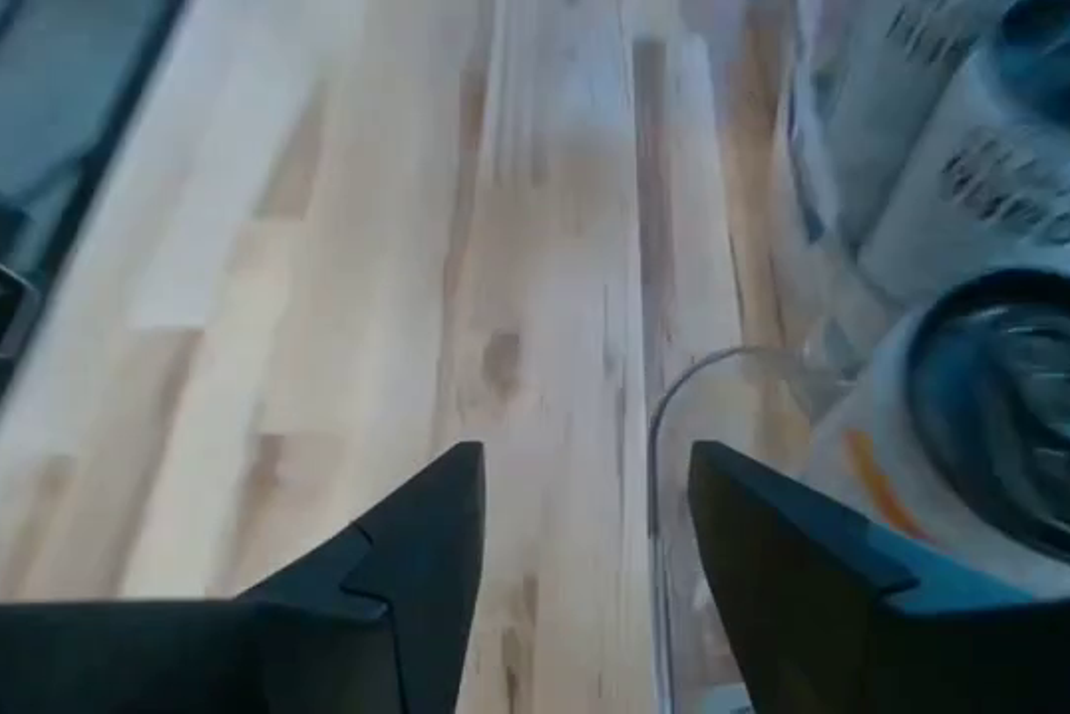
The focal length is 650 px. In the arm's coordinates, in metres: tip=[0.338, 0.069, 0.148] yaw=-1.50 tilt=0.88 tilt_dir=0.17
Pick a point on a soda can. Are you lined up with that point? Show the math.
Soda can: at (913, 34)
Spot straight below the gripper: (614, 610)
Gap right in the picture ≈ 0.088 m
Gap up in the picture ≈ 0.122 m
Picture right, in the arm's axes = (cos(yaw), sin(yaw)) = (cos(-1.50), sin(-1.50)) = (0.071, -0.997)
Picture up, in the arm's axes = (-sin(yaw), cos(yaw)) = (0.997, 0.071)
Move = gap right × picture right + gap up × picture up = 0.088 × (0.071, -0.997) + 0.122 × (0.997, 0.071) = (0.128, -0.079) m
Goal = tip + move = (0.338, 0.069) + (0.128, -0.079) = (0.466, -0.010) m
Distance to move = √(0.128² + (-0.079)²) = 0.150 m
Lined up (within 0.02 m)? 0.150 ≥ 0.02, so no
